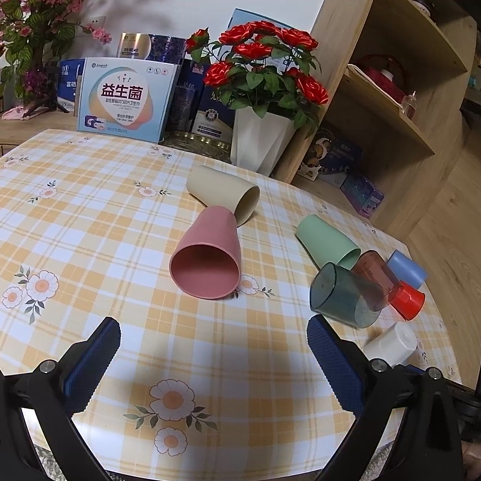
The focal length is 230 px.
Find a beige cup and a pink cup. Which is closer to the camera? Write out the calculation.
Beige cup: at (214, 188), depth ≈ 33.6 cm
Pink cup: at (206, 257), depth ≈ 27.0 cm
Depths: 27.0 < 33.6
Answer: pink cup
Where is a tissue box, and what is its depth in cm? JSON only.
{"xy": [357, 188], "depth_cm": 72.9}
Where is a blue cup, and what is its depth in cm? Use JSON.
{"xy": [405, 269], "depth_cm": 39.7}
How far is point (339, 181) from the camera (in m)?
0.819
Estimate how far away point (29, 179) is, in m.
0.297
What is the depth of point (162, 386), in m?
0.170
